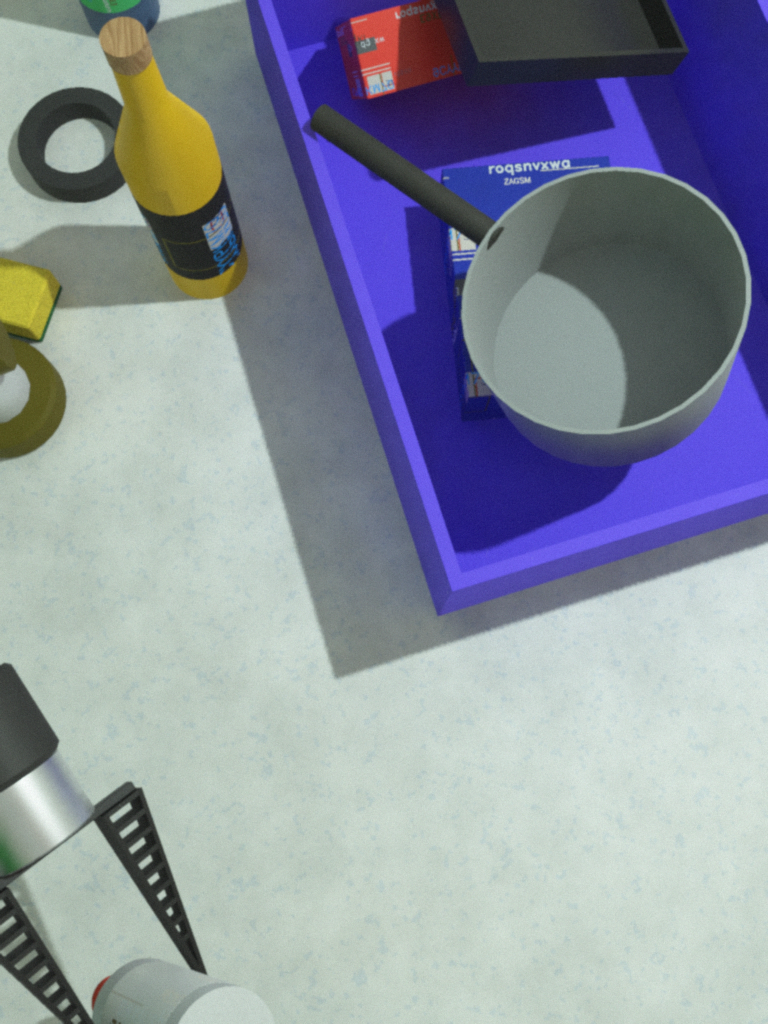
Comparing the spot at <405, 75> and the bottle at <173, 170>, the smaller distance from the camera belongs to the bottle at <173, 170>.
From the lens, the spot at <513, 620> is about 80.7 cm away.
Going straight from the pot at <590, 301> to the spot at <601, 511> covers 18.7 cm.
In the real scene, the spot at <586, 506> and the bottle at <173, 170> are separated by 44.6 cm, point to point.
